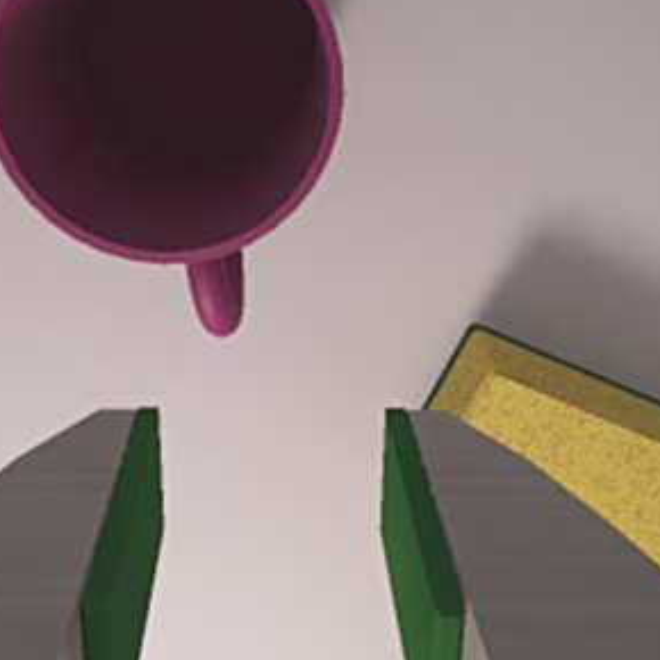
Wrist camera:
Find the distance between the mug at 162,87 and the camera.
28.2 centimeters
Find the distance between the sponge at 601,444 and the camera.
30.5 centimeters
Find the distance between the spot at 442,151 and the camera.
30.0 centimeters
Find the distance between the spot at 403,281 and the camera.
32.0 centimeters
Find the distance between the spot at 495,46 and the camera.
28.6 centimeters
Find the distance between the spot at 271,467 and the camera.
35.0 centimeters
